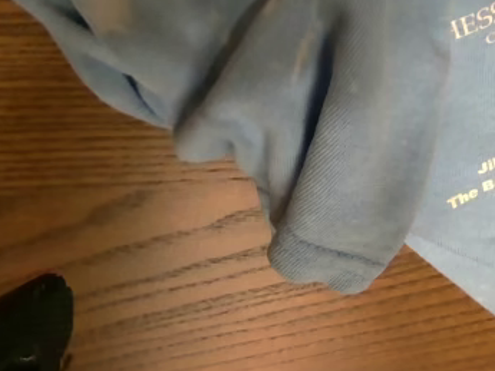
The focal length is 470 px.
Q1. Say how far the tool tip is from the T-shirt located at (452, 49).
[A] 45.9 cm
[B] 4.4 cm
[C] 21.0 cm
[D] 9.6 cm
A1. [D] 9.6 cm

